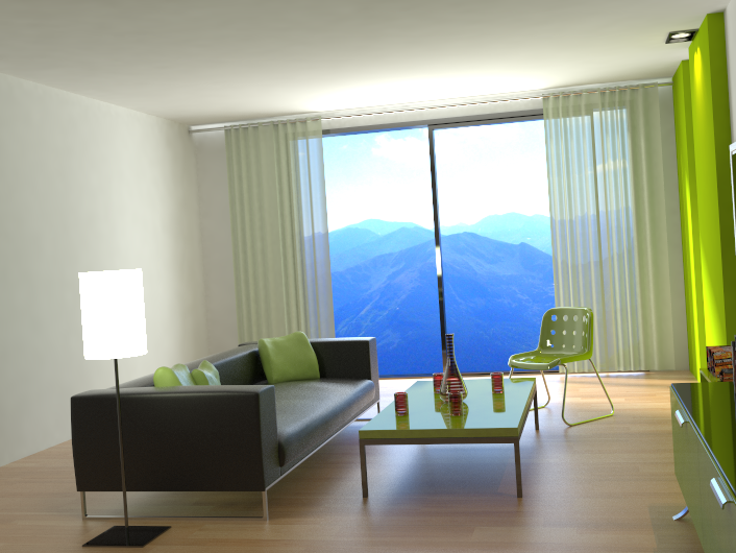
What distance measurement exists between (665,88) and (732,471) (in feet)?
21.0

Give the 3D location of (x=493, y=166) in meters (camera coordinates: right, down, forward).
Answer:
(2.02, -1.77, 14.88)

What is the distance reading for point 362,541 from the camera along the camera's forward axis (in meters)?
4.05

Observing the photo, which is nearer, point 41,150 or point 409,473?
point 409,473

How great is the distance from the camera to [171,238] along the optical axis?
876 centimetres

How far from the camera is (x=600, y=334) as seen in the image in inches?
332

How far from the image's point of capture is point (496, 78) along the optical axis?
7.75 m

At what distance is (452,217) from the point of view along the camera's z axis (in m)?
15.0

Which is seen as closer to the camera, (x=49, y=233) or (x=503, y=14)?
(x=503, y=14)

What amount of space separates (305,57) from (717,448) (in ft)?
14.4

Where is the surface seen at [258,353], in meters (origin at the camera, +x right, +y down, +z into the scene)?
(-0.79, 0.55, 6.62)

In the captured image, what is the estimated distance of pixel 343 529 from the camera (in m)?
4.23

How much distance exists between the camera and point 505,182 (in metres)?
14.8

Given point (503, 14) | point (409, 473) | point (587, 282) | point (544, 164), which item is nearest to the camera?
point (409, 473)

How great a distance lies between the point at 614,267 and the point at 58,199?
482cm

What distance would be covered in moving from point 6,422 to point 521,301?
32.8 ft

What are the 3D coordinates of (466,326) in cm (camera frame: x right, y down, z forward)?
(160, 80, 1504)

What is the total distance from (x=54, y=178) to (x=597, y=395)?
450 cm

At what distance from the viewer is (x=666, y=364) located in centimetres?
832

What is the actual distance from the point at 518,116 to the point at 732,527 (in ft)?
21.7

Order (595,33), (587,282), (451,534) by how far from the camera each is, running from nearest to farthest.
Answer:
(451,534)
(595,33)
(587,282)

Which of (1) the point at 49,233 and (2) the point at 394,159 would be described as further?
(2) the point at 394,159

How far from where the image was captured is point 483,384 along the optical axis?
6.03m
